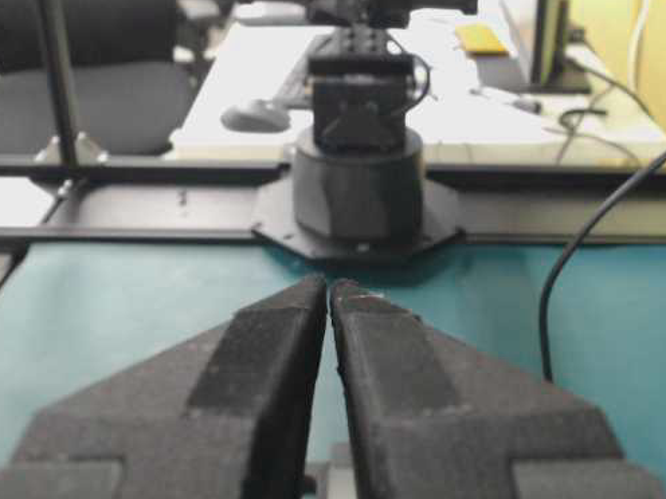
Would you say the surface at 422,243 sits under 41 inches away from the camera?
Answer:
Yes
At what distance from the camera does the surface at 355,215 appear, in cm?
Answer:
It's roughly 76.8 centimetres from the lens.
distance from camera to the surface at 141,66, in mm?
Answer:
Looks like 2096 millimetres.
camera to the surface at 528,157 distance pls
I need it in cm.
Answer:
Around 111.3 centimetres.
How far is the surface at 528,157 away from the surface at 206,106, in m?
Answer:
About 0.443 metres, straight-line.
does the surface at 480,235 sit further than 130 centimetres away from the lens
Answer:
No
